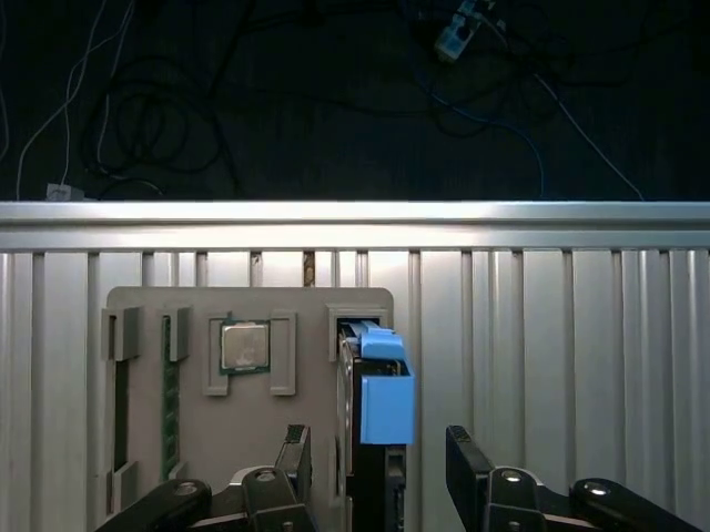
Operator: Who's closer to the camera, the processor chip or the disk?
A) the processor chip B) the disk
Robot: B)
